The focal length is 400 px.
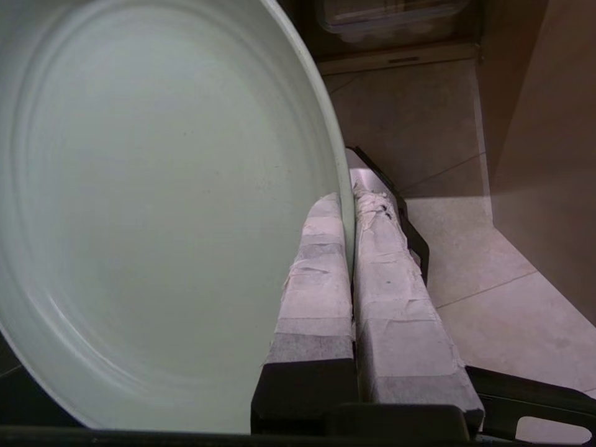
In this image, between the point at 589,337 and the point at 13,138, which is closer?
the point at 13,138

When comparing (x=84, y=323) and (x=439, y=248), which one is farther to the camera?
(x=439, y=248)

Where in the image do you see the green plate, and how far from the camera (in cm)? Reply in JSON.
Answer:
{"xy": [145, 205], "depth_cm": 18.5}

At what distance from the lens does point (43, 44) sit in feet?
0.580

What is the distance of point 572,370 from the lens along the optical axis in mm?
1014

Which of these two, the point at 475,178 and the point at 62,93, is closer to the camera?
the point at 62,93

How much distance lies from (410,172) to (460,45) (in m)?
0.331

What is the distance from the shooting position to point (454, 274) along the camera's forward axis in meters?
1.081

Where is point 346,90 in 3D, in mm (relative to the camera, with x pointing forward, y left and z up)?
(1104, -133, 367)

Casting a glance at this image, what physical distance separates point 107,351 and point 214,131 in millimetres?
122

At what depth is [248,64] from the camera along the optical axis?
150 mm

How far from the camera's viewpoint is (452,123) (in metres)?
1.022

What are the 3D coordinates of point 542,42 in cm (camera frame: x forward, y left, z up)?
(40.2, -25.3, 18.8)

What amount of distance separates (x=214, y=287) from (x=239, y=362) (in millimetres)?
35

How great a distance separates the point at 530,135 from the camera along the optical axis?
19.70 inches

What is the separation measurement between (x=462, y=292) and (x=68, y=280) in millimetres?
1056

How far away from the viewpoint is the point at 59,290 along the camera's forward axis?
20.4cm

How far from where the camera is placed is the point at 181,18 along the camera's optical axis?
156 mm
